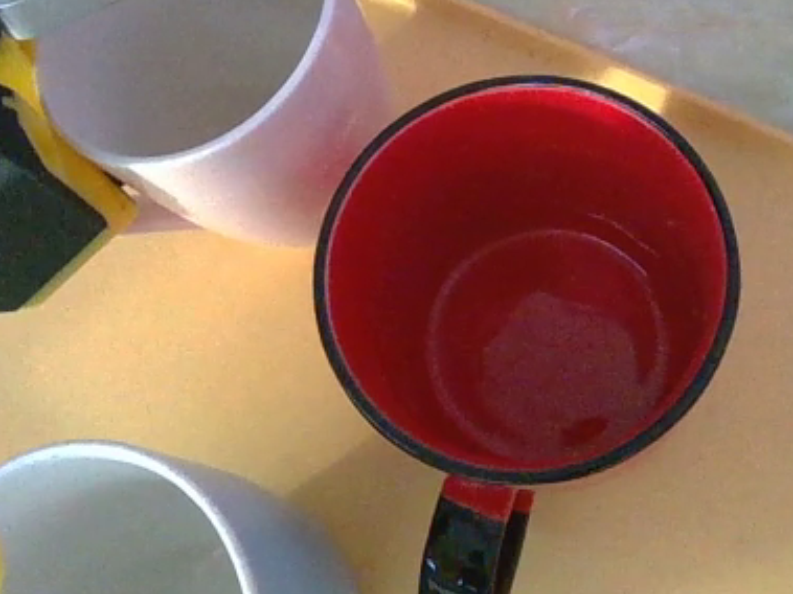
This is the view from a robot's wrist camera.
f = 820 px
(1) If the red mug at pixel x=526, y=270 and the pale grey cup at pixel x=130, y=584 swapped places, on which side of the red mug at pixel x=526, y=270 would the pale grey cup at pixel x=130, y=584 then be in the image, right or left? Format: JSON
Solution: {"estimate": "right"}
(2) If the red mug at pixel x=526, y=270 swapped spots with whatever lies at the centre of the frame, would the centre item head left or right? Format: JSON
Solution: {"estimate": "right"}
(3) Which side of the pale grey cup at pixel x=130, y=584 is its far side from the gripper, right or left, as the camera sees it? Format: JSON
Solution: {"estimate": "left"}
